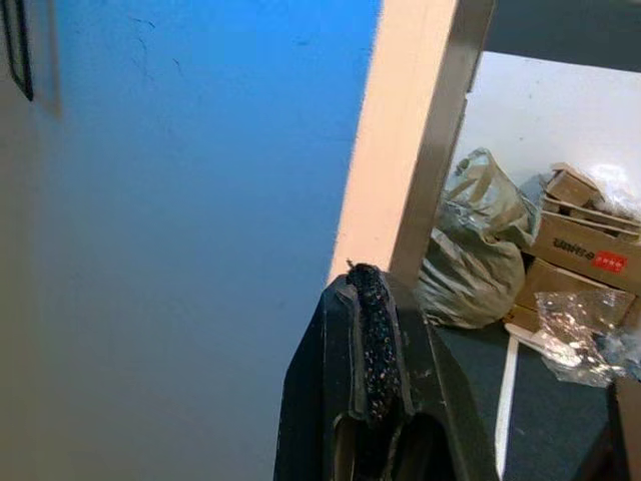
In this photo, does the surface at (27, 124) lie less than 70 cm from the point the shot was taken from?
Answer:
yes
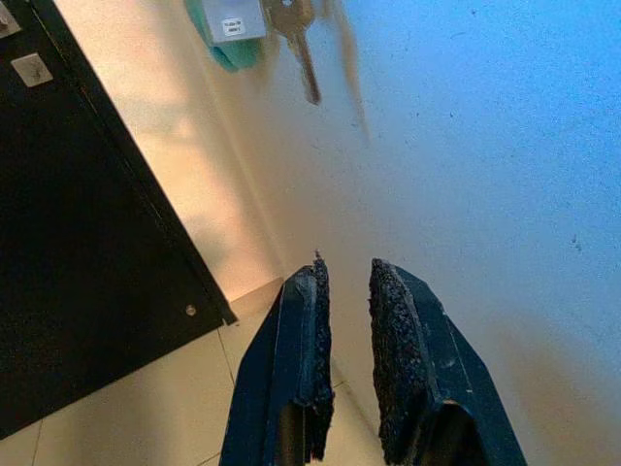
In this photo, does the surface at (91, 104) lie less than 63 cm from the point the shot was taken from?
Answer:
no
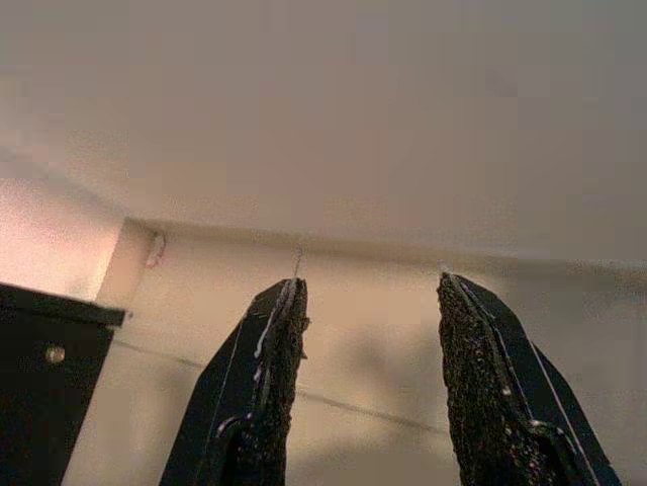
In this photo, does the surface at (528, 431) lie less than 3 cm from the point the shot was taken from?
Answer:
no
